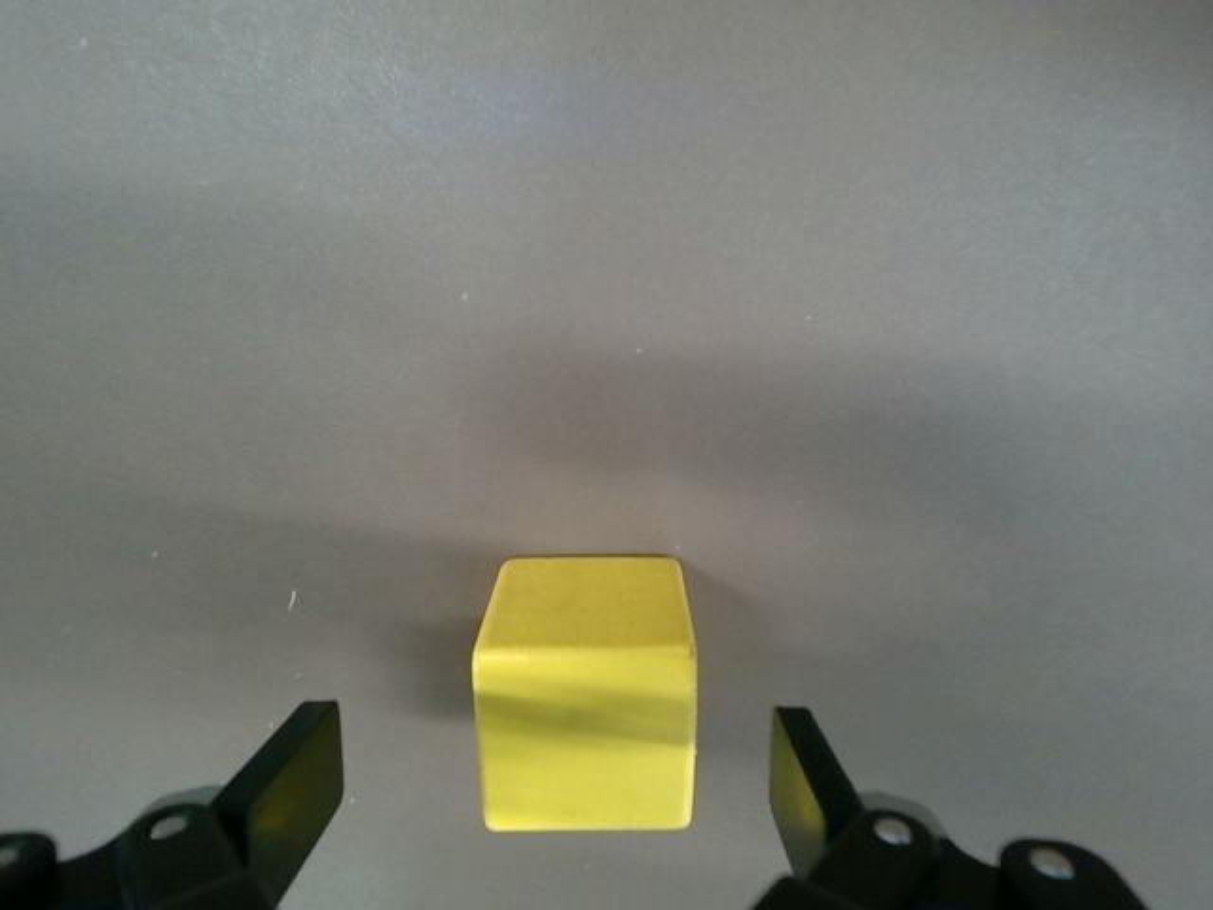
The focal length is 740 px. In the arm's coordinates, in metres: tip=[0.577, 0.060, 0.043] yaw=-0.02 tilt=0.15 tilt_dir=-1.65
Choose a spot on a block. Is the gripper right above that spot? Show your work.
Block: at (586, 691)
Where the gripper would land: (562, 724)
Offset right in the image: about 0.006 m
Offset up in the image: about 0.009 m
Image right, in the arm's axes = (cos(yaw), sin(yaw)) = (cos(-0.02), sin(-0.02)) = (1.000, -0.020)
Image up, in the arm's axes = (-sin(yaw), cos(yaw)) = (0.020, 1.000)
Move = offset right * image right + offset up * image up = 0.006 * (1.000, -0.020) + 0.009 * (0.020, 1.000) = (0.006, 0.009) m
Target = tip + move = (0.577, 0.060) + (0.006, 0.009) = (0.583, 0.069) m
Distance to move = sqrt(0.006^2 + 0.009^2) = 0.011 m
Lined up (within 0.02 m)? 0.011 < 0.02, so yes
